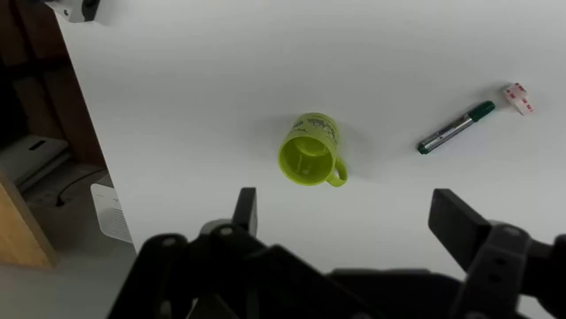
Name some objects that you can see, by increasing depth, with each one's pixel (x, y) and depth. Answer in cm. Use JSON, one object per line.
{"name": "red and white tape", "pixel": [516, 94], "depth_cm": 43.0}
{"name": "green marker pen", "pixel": [434, 140], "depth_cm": 50.4}
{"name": "green mug", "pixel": [308, 155], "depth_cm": 57.2}
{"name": "wooden board", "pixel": [23, 242], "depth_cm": 104.9}
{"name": "white box", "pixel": [112, 223], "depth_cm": 121.7}
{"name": "wooden board", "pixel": [46, 40], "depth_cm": 152.3}
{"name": "wooden board", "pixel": [71, 110], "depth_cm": 169.4}

